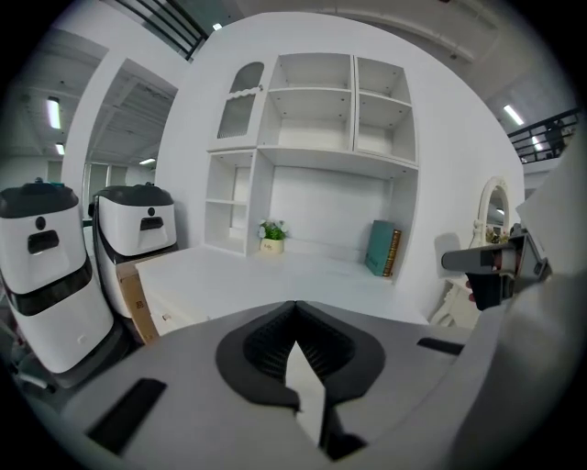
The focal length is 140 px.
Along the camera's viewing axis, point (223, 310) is 284 mm out.
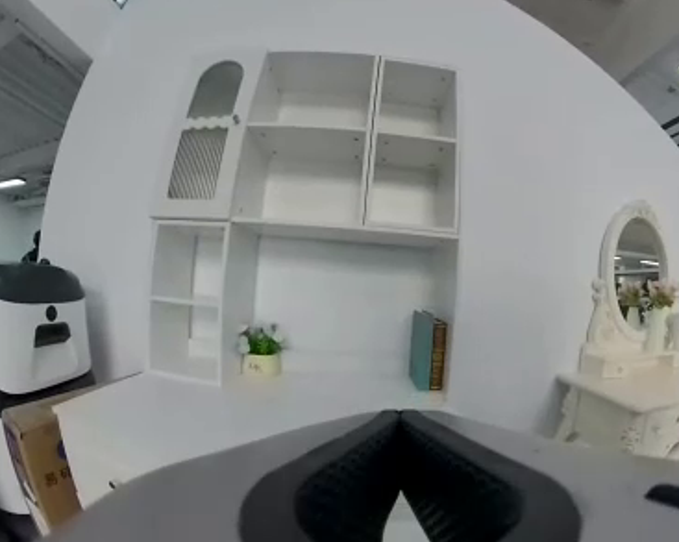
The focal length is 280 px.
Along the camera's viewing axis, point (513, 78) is 999 mm out.
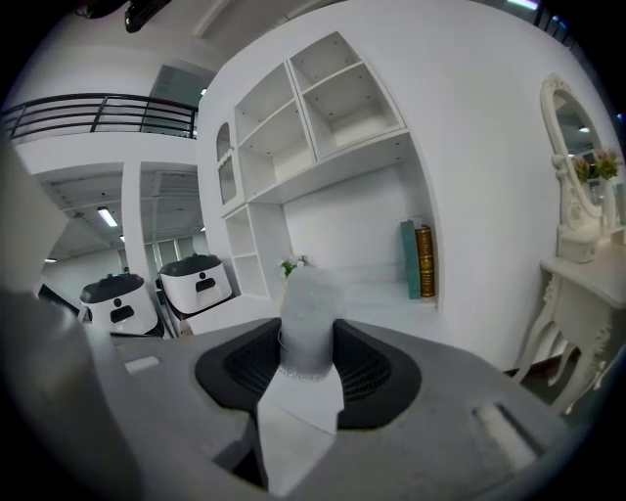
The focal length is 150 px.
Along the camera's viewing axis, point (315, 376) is 84 mm out.
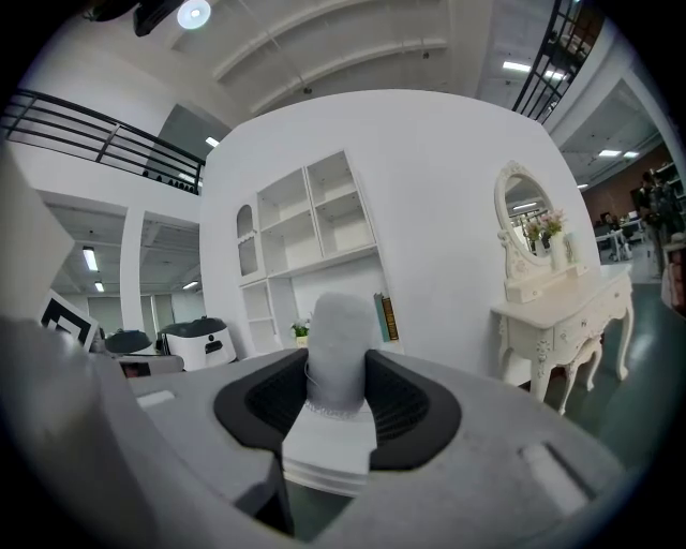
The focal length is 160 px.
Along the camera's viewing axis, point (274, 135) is 1293 mm out.
